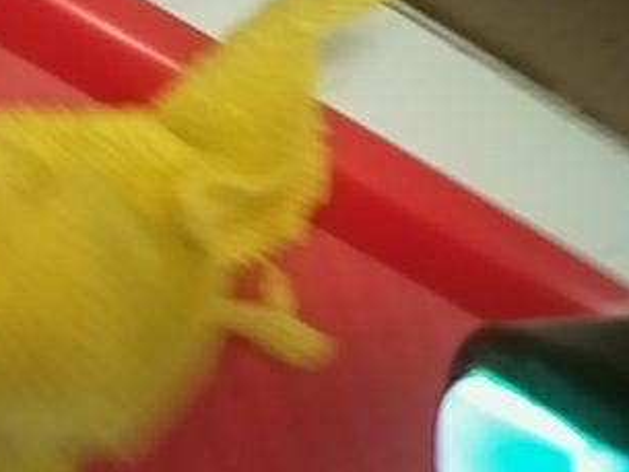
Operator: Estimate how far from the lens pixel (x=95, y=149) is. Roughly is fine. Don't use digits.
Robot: Eleven centimetres.
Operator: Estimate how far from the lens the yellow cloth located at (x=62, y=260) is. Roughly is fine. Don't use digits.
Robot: Nine centimetres.
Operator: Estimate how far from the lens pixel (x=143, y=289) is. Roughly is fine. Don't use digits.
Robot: Nine centimetres.
